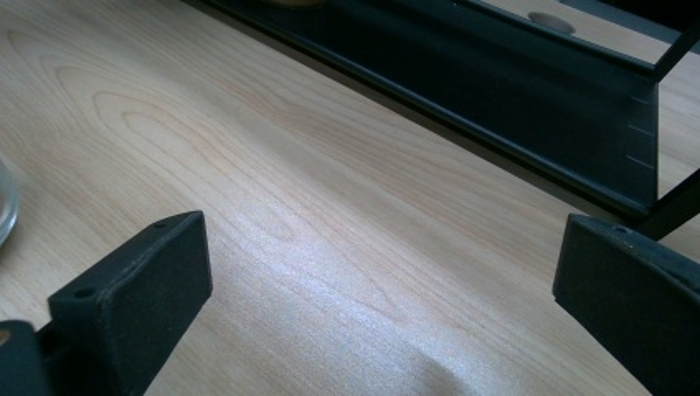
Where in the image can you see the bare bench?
(331, 215)
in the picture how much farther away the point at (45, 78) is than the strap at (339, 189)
I don't see the strap anywhere in the frame.
